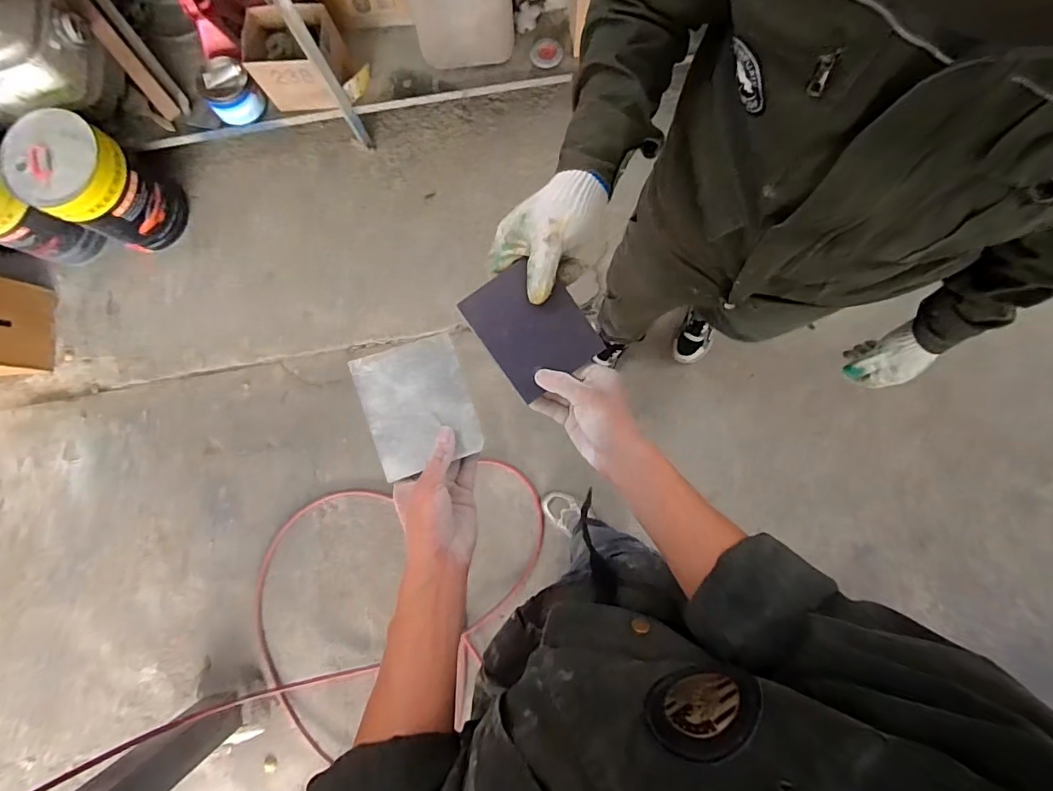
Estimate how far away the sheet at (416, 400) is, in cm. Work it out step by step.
Edge pixels: (379, 352), (420, 473)
Actual size ≈ 12.1 cm
Size in pixels = √((420 - 379)² + (473 - 352)²) = 128 px
Focal length ≈ 490 px
Depth = focal length × actual size / size in pixels = 490 × 12.1 / 128 = 46.3 cm
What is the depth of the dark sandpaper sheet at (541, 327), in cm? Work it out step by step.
Edge pixels: (500, 272), (572, 374)
Actual size ≈ 12.1 cm
Size in pixels = √((572 - 500)² + (374 - 272)²) = 125 px
Depth = focal length × actual size / size in pixels = 490 × 12.1 / 125 = 47.4 cm
